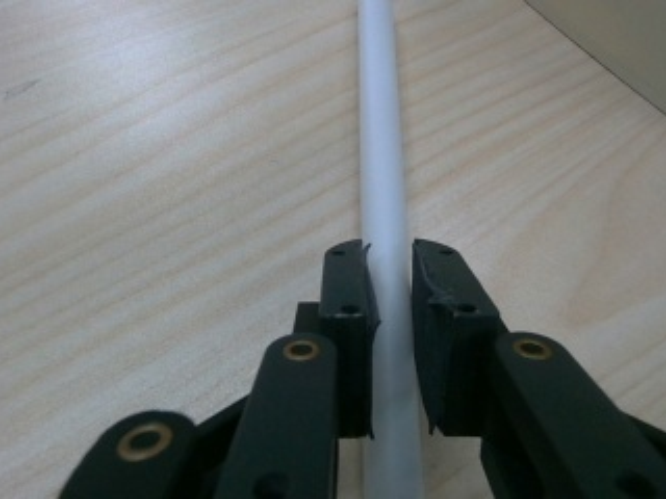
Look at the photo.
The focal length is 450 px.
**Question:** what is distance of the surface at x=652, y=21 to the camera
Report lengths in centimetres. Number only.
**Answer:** 12.9

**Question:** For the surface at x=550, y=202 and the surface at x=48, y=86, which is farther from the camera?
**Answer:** surface at x=48, y=86

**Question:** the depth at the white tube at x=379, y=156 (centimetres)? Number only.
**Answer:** 11.9

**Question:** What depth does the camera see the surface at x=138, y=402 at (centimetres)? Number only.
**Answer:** 10.6

